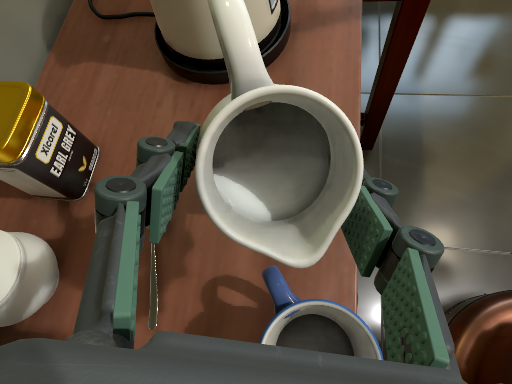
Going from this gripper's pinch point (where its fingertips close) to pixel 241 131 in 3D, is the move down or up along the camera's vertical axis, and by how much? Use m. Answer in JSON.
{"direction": "up", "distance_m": 0.024}

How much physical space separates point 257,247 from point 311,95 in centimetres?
5.9

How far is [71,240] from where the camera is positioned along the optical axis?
1.209ft

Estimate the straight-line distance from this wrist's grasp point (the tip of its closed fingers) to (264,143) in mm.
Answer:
20

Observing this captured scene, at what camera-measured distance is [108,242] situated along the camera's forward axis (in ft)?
0.303

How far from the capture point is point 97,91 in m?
0.447

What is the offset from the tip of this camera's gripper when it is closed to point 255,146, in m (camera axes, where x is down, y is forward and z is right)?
(-0.015, 0.011, -0.005)

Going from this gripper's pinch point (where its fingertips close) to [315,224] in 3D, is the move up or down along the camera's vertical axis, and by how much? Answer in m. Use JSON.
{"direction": "down", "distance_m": 0.023}

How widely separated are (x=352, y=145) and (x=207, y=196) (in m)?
0.056

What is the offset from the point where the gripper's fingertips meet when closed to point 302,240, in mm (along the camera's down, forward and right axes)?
(30, -31, 14)

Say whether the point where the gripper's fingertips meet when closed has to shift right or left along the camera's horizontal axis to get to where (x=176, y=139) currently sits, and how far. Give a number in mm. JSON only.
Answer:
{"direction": "left", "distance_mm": 41}

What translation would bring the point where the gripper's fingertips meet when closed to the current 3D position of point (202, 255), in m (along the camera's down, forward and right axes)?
(0.075, 0.173, -0.060)

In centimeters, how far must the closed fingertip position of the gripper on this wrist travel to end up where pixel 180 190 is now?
4.3

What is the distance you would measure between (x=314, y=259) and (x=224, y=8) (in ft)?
0.323

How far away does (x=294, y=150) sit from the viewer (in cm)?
17.7

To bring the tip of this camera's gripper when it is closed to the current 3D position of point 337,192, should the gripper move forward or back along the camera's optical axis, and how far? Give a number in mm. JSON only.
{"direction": "back", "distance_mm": 34}

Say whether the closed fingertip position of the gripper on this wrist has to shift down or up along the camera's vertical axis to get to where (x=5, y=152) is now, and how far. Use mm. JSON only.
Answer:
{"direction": "up", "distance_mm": 24}

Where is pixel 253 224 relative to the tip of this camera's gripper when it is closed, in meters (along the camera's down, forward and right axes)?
(0.024, -0.026, -0.006)

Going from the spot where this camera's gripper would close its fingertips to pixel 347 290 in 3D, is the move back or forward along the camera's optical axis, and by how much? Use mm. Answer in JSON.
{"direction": "forward", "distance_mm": 143}

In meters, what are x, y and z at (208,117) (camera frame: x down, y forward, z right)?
(-0.037, 0.166, -0.024)
